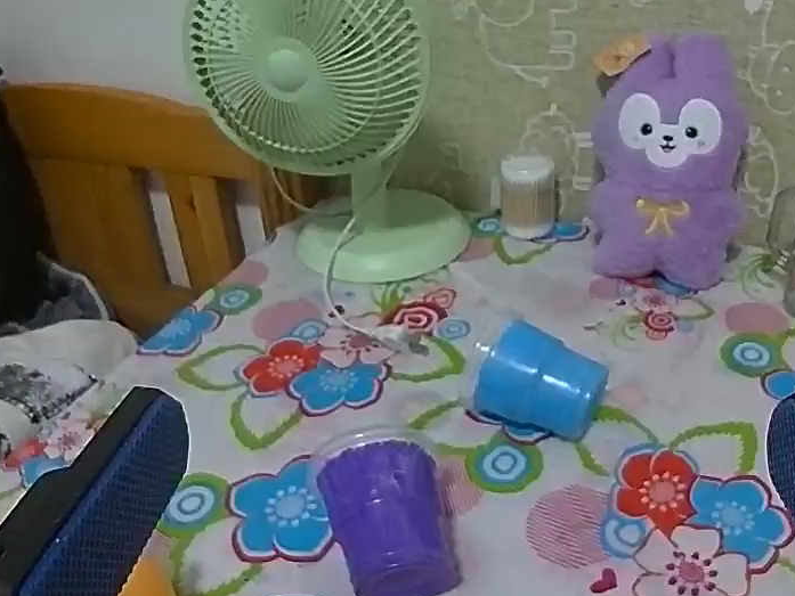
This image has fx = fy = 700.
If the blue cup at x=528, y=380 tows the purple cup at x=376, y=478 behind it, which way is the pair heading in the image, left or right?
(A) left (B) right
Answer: B
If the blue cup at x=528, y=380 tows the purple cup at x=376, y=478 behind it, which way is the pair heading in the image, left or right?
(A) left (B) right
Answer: B
